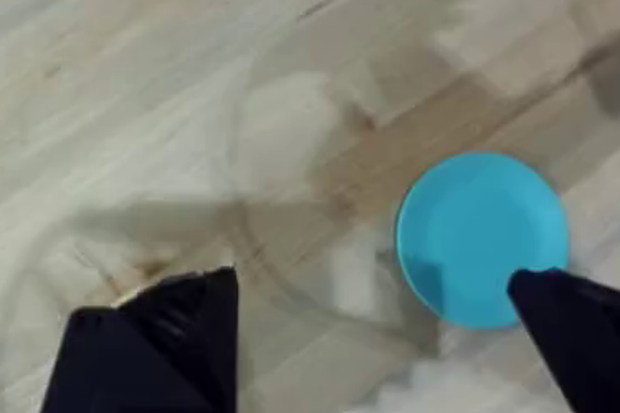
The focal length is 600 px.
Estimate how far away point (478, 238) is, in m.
0.393
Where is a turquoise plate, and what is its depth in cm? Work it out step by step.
Position in the image: (480, 217)
Edges: (423, 300), (535, 173)
Apparent span = √((535 - 423)² + (300 - 173)²) = 169 px
True span ≈ 11.2 cm
Distance = focal length × true span / apparent span = 600 × 11.2 / 169 = 39.8 cm
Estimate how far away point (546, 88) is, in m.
0.409
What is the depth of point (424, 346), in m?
0.391
